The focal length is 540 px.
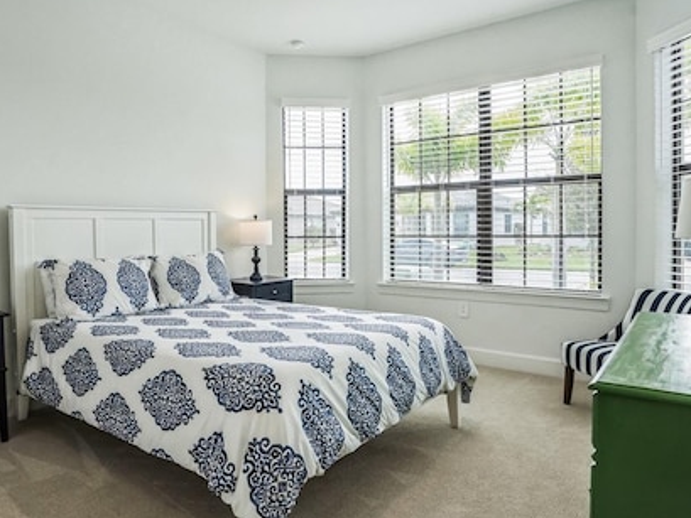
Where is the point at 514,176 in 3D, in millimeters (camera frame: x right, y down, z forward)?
(1389, -699, 4640)

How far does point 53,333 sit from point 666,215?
13.1 ft

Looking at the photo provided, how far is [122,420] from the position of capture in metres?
2.44

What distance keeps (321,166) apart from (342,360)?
3249 millimetres

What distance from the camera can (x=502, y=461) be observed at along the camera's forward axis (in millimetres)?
2924

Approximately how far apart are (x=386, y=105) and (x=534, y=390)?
9.32 ft

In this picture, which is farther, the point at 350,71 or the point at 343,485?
the point at 350,71

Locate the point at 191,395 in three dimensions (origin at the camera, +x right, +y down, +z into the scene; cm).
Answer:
(-64, 56, 218)

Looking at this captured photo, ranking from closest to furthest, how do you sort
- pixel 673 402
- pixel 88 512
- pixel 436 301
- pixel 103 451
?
pixel 673 402
pixel 88 512
pixel 103 451
pixel 436 301

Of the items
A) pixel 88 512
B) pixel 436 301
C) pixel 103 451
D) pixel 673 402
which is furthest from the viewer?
pixel 436 301

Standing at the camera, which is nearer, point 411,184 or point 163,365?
point 163,365

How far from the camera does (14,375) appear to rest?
3.23m

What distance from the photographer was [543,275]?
4550 millimetres

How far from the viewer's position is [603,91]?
4180mm

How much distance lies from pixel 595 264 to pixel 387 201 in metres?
1.86

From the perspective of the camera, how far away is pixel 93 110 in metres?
3.69

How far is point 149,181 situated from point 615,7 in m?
3.73

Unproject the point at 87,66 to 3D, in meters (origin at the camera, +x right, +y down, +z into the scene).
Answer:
(-1.86, -1.38, 3.62)

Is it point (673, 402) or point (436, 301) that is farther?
point (436, 301)

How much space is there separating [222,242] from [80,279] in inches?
68.7

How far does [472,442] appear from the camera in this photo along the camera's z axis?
124 inches

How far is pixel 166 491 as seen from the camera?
245cm

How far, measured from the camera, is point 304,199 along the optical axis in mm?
5286
